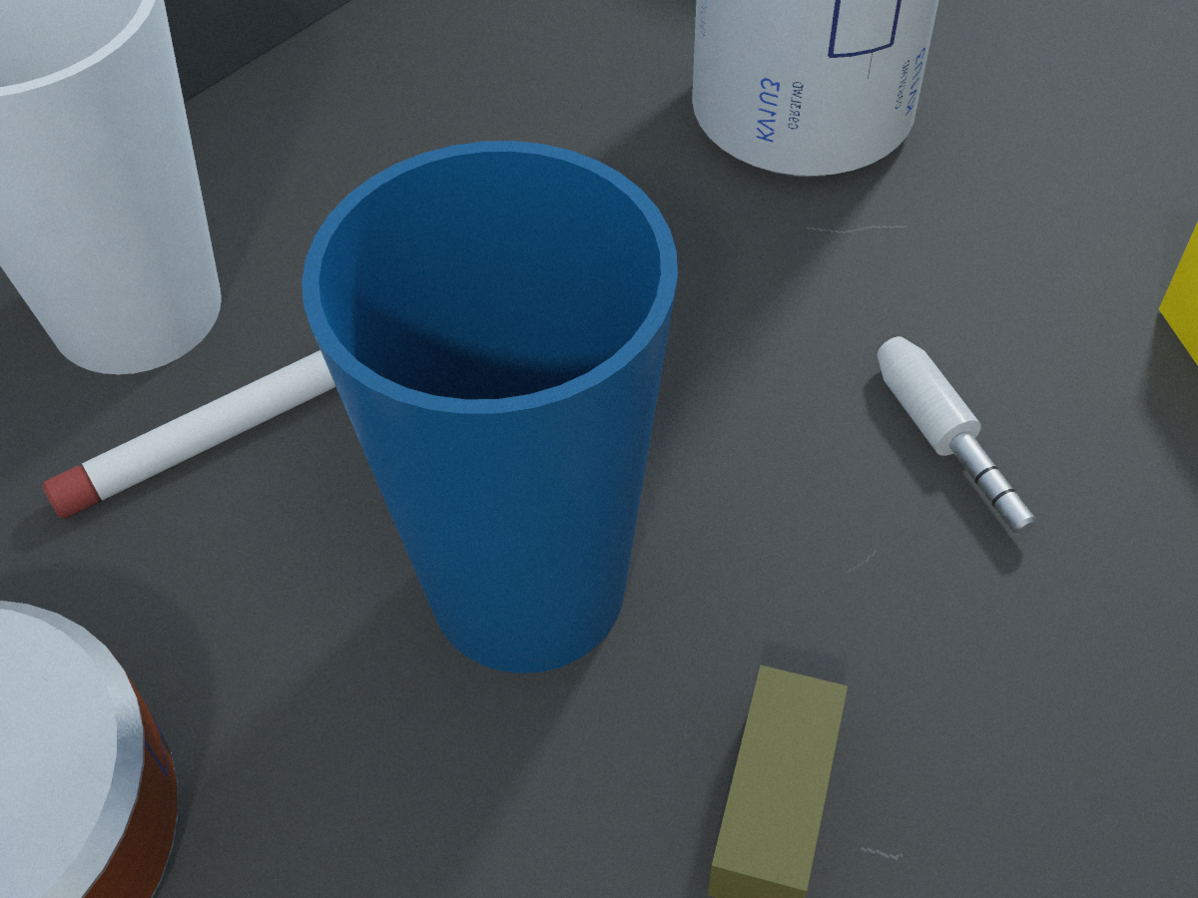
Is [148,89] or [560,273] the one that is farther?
[148,89]

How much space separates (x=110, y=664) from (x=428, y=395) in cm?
10.8

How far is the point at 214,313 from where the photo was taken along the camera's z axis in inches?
15.29

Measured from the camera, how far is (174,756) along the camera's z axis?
1.026 feet

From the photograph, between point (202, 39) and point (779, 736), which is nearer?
point (779, 736)

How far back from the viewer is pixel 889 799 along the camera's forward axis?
0.995 ft

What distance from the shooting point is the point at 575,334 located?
297 mm

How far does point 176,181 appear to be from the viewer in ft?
1.125

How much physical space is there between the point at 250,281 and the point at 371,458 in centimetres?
15.5

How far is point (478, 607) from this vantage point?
0.968ft

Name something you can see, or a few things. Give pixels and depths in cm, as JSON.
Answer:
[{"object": "cup", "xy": [499, 320], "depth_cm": 29.9}, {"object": "plug", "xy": [948, 424], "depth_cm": 34.9}]

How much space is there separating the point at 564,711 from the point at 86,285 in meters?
0.159

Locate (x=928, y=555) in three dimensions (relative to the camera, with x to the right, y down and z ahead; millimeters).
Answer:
(80, 26, 340)

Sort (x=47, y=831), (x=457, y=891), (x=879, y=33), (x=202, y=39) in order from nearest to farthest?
(x=47, y=831) → (x=457, y=891) → (x=879, y=33) → (x=202, y=39)

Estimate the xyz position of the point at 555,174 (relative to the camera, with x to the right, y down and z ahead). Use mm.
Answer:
(-8, -53, 268)

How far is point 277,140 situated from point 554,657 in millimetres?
207

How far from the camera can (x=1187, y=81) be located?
444 millimetres

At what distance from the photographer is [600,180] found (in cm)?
26.3
